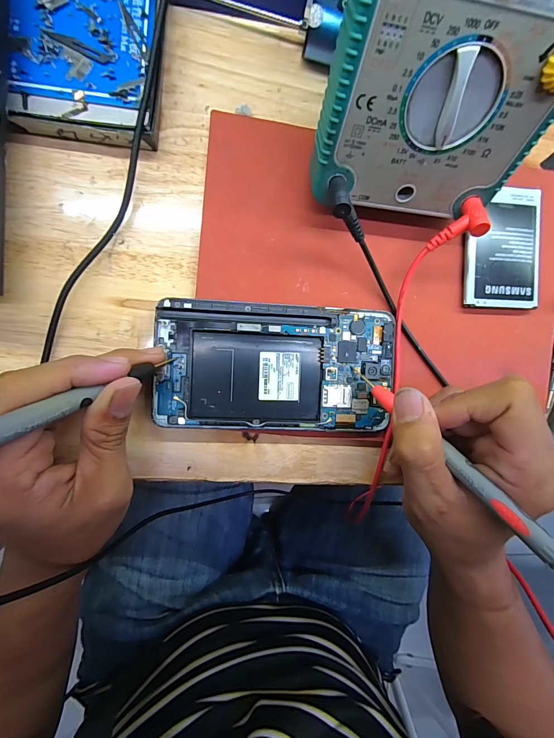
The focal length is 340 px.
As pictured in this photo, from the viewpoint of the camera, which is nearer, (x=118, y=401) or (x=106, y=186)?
(x=118, y=401)

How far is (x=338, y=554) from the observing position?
0.416 meters

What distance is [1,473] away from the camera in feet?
0.436

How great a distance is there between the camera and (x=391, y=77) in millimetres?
146

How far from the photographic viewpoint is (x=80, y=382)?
14.7cm

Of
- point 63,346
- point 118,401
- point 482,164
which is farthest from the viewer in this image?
point 63,346

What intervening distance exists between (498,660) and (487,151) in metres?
0.314

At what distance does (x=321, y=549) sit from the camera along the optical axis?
0.423m

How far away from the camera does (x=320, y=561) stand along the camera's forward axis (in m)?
0.419

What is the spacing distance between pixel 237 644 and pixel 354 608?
13.7cm

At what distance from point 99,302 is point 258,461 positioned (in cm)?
14.2

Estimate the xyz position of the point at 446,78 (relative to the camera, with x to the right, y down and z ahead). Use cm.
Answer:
(7.3, -12.6, 14.8)

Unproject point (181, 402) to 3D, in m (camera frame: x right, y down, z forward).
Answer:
(-0.058, 0.020, 0.207)

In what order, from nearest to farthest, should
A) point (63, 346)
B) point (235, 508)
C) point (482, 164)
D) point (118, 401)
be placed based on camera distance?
point (118, 401) < point (482, 164) < point (63, 346) < point (235, 508)

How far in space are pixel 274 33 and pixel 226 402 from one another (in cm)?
23.8

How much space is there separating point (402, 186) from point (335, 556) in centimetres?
40.0

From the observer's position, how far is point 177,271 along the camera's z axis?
21.5 centimetres

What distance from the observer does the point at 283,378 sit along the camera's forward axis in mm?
216

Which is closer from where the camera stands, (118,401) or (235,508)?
(118,401)

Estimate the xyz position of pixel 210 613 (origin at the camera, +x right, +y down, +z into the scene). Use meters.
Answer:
(-0.068, 0.251, 0.350)

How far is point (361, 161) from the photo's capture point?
0.177 metres

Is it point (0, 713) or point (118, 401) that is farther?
point (0, 713)

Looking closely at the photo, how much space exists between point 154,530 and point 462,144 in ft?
1.243
